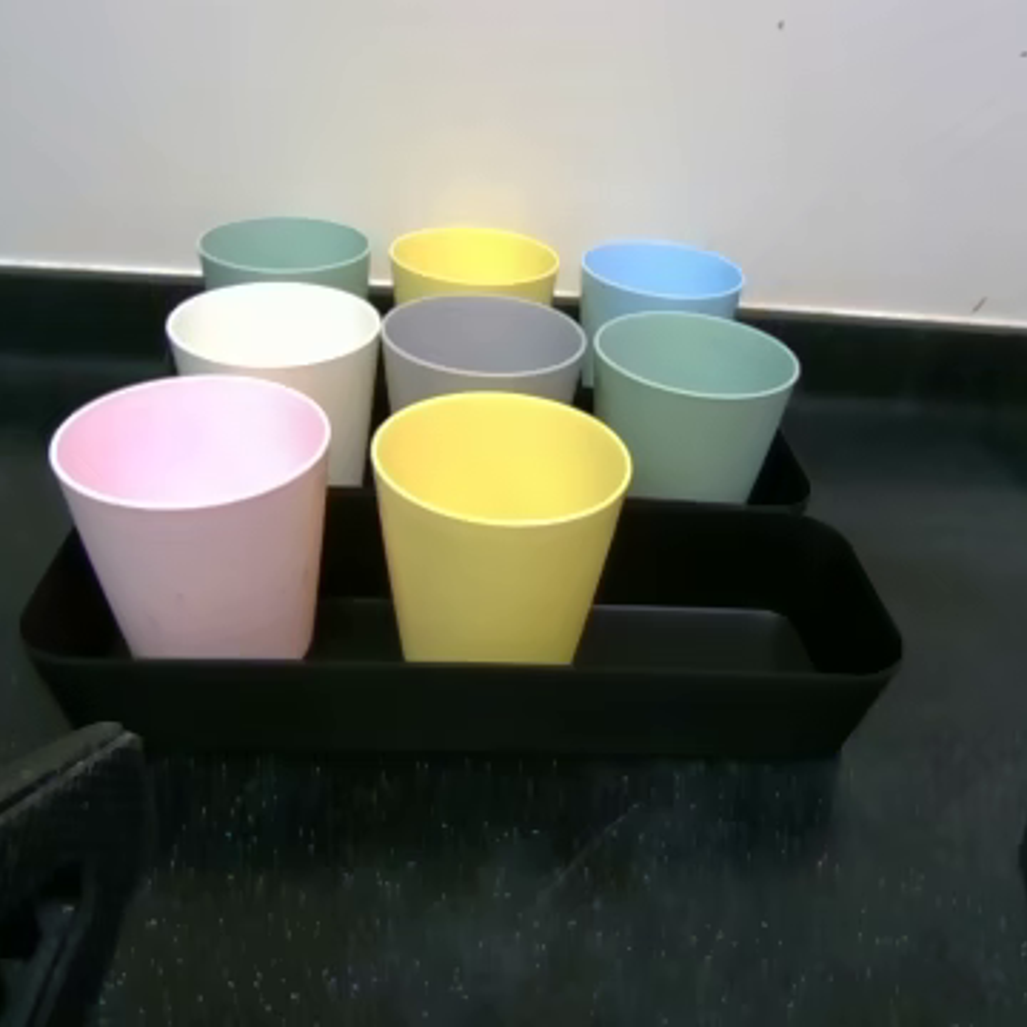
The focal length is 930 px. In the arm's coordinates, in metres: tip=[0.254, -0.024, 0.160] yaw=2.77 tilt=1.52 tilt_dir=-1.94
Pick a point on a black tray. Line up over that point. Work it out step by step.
Black tray: pixel (708, 603)
Going straight down, the gripper lands: below the image
Offset right in the image: about 0.059 m
Offset up in the image: about 0.226 m
Image right, in the arm's axes = (cos(yaw), sin(yaw)) = (cos(2.77), sin(2.77)) = (-0.932, 0.363)
Image up, in the arm's axes = (-sin(yaw), cos(yaw)) = (-0.363, -0.932)
Move = offset right * image right + offset up * image up = 0.059 * (-0.932, 0.363) + 0.226 * (-0.363, -0.932) = (-0.137, -0.189) m
Goal = tip + move = (0.254, -0.024) + (-0.137, -0.189) = (0.117, -0.213) m
Length of the move = sqrt((-0.137)^2 + (-0.189)^2) = 0.233 m
Already lined up (within 0.02 m)? 0.233 >= 0.02, so no
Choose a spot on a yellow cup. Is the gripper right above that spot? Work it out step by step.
Yellow cup: pixel (497, 466)
Going straight down, the gripper lands: below the image
Offset right in the image: about -0.023 m
Offset up in the image: about 0.202 m
Image right, in the arm's axes = (cos(yaw), sin(yaw)) = (cos(2.77), sin(2.77)) = (-0.932, 0.363)
Image up, in the arm's axes = (-sin(yaw), cos(yaw)) = (-0.363, -0.932)
Move = offset right * image right + offset up * image up = -0.023 * (-0.932, 0.363) + 0.202 * (-0.363, -0.932) = (-0.052, -0.197) m
Goal = tip + move = (0.254, -0.024) + (-0.052, -0.197) = (0.202, -0.221) m
Length of the move = sqrt((-0.052)^2 + (-0.197)^2) = 0.204 m
Lined up (within 0.02 m)? 0.204 >= 0.02, so no
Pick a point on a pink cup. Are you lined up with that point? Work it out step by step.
Pink cup: pixel (189, 457)
Going straight down, the gripper lands: below the image
Offset right in the image: about -0.117 m
Offset up in the image: about 0.185 m
Image right, in the arm's axes = (cos(yaw), sin(yaw)) = (cos(2.77), sin(2.77)) = (-0.932, 0.363)
Image up, in the arm's axes = (-sin(yaw), cos(yaw)) = (-0.363, -0.932)
Move = offset right * image right + offset up * image up = -0.117 * (-0.932, 0.363) + 0.185 * (-0.363, -0.932) = (0.042, -0.215) m
Goal = tip + move = (0.254, -0.024) + (0.042, -0.215) = (0.296, -0.239) m
Length of the move = sqrt(0.042^2 + (-0.215)^2) = 0.219 m
Lined up (within 0.02 m)? 0.219 >= 0.02, so no
